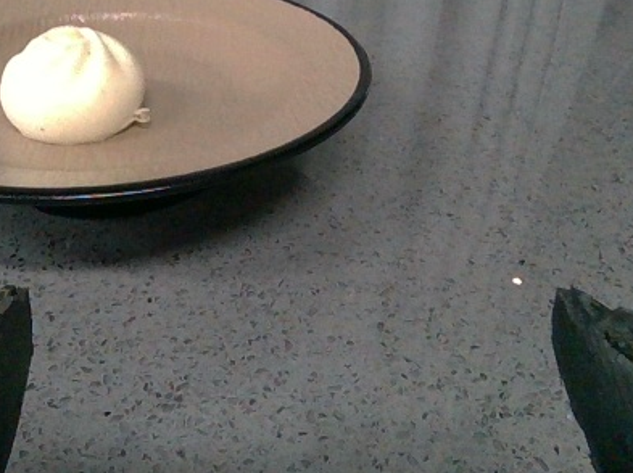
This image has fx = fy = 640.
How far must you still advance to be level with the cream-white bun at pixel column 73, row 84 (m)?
approx. 0.142m
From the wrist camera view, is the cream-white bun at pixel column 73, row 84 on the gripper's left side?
yes
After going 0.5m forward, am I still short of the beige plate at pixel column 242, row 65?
no
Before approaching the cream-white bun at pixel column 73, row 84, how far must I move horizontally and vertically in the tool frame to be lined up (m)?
left: 0.064m, then down: 0.023m
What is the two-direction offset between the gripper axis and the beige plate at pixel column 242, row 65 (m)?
left: 0.001m, then down: 0.045m
